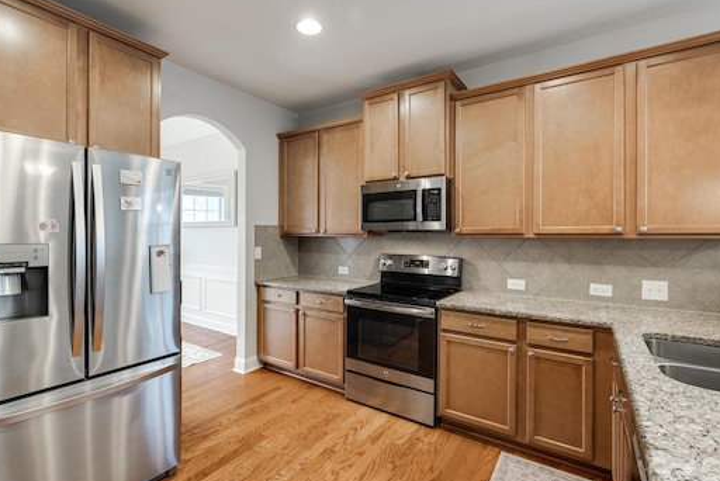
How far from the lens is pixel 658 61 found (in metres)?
2.21

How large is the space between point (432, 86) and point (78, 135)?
2340 millimetres

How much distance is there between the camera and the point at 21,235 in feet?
4.85

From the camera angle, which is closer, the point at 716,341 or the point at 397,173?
the point at 716,341

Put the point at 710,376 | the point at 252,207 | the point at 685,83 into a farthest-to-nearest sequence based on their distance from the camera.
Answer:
1. the point at 252,207
2. the point at 685,83
3. the point at 710,376

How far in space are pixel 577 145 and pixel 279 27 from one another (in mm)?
2059

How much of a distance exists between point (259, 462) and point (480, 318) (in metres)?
1.65

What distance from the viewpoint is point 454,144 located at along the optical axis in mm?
2874

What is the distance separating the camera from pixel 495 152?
8.92ft

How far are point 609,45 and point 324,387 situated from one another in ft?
11.1

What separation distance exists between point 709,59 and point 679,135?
406 millimetres

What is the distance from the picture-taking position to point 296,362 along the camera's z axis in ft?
11.3

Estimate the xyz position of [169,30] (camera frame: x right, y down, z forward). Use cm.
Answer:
(-126, -139, 241)

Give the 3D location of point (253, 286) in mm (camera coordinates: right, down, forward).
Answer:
(-1062, 453, 3661)

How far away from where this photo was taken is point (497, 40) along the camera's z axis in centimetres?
263

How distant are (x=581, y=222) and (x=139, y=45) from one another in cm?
291

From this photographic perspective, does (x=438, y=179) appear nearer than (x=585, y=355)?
No

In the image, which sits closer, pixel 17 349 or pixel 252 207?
pixel 17 349

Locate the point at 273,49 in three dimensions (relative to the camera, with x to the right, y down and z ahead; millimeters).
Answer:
(-638, -1389, 2696)

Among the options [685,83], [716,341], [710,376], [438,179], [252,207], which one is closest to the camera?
[710,376]

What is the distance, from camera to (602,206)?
2376 mm

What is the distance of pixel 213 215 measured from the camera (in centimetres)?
512

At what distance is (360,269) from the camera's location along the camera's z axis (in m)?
3.76
